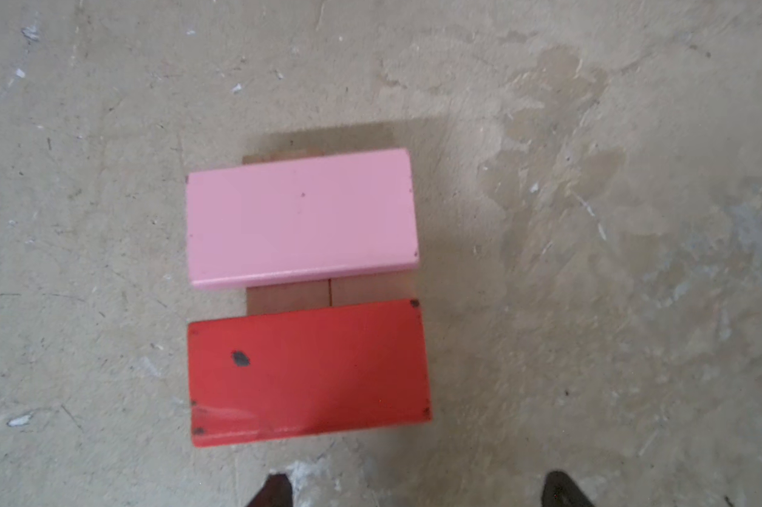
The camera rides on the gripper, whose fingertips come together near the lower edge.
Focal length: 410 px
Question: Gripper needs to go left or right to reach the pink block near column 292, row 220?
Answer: For the pink block near column 292, row 220, it's left.

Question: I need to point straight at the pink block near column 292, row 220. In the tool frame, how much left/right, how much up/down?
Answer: Move 3.0 centimeters to the left and 4.9 centimeters up.

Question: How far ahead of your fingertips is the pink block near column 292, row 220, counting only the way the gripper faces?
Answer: 3.8 centimeters along the approach axis.

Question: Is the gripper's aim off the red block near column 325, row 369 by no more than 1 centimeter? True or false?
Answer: false

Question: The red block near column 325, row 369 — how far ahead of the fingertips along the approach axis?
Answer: 1.9 centimeters or so.

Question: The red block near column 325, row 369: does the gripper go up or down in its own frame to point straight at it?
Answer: To aim directly at the red block near column 325, row 369, the end effector must shift, in its own frame, up.

